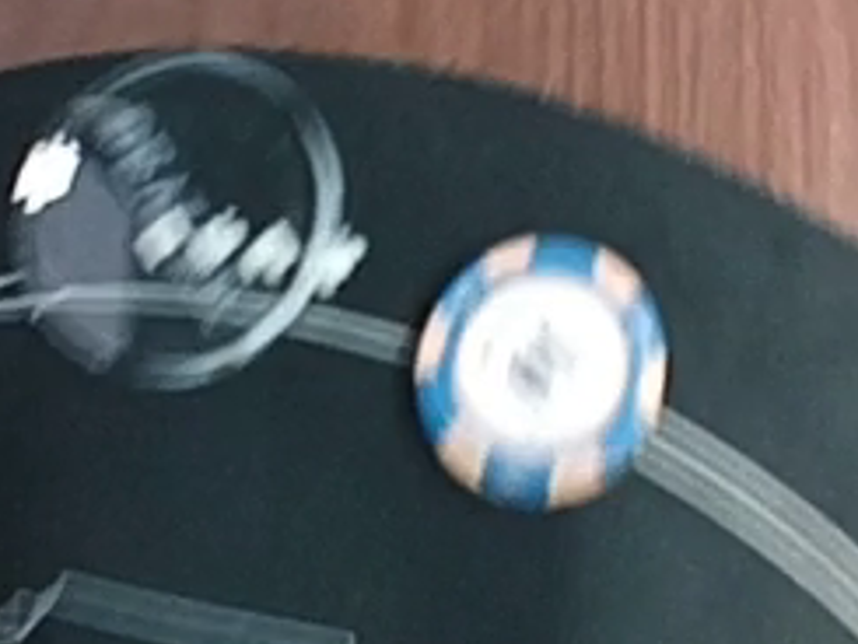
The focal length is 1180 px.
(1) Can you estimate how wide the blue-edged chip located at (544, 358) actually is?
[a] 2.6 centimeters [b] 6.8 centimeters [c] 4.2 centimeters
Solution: c
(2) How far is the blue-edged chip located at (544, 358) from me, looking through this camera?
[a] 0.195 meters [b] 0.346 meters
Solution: a
